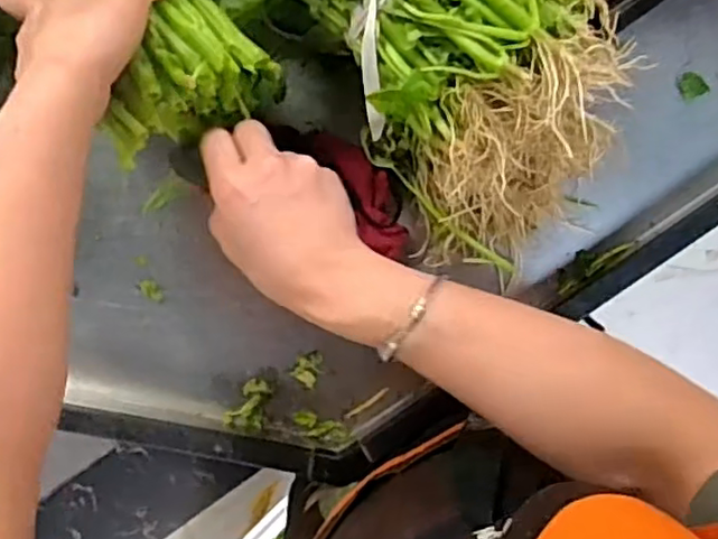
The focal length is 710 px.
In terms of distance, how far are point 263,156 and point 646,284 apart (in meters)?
1.05

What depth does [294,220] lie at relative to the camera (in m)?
0.41

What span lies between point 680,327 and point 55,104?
1.24 meters

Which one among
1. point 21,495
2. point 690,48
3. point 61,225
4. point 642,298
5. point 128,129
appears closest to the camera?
point 21,495

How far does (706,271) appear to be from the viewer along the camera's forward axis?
131.9 cm

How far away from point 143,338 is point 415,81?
334 mm

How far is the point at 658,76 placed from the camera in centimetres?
56.0

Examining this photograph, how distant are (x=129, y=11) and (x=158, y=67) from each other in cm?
3.6

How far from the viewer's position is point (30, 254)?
1.110 feet

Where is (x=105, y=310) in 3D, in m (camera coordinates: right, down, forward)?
(-0.205, 0.032, 0.613)

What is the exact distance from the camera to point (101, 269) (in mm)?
604

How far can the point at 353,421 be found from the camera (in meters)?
0.61

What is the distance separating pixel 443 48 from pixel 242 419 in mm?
352

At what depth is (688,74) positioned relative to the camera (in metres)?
0.56

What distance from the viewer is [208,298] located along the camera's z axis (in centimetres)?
61.3

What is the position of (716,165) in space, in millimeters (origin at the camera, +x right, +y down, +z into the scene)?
(300, -87, 567)

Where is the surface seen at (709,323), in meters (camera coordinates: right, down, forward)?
(0.691, 0.105, 1.351)

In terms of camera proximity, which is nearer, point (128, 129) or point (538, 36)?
point (538, 36)

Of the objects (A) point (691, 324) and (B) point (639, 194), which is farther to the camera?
(A) point (691, 324)

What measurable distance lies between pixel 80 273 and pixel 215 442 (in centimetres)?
17.5

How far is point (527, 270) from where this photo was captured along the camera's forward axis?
1.897 feet

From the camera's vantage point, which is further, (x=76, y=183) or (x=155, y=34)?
(x=155, y=34)

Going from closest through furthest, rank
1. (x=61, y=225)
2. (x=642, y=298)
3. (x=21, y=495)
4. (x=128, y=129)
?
(x=21, y=495), (x=61, y=225), (x=128, y=129), (x=642, y=298)
